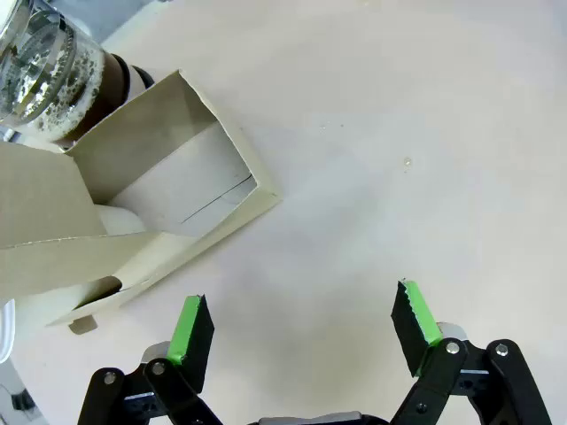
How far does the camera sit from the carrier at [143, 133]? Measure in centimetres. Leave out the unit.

21.1

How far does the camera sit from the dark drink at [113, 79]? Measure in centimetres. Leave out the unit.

21.0

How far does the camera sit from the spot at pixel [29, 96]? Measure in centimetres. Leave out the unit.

14.9

